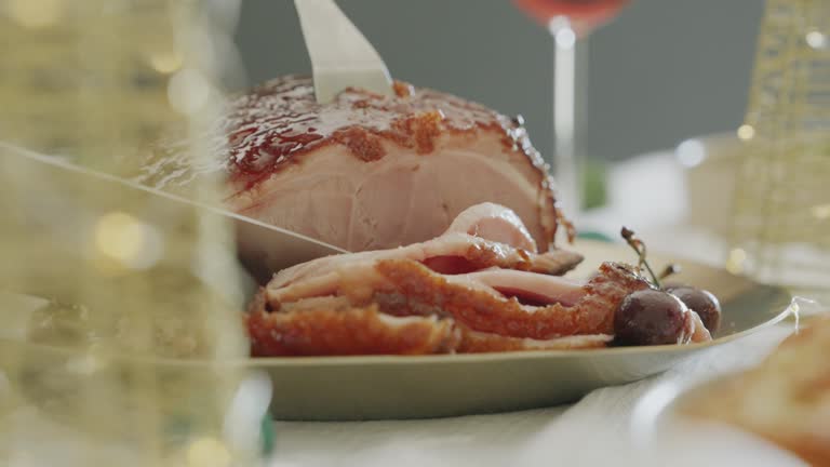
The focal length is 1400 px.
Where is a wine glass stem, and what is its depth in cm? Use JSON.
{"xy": [566, 117], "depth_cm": 65.1}
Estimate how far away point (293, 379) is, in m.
0.251
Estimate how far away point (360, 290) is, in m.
0.277
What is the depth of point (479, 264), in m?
0.298
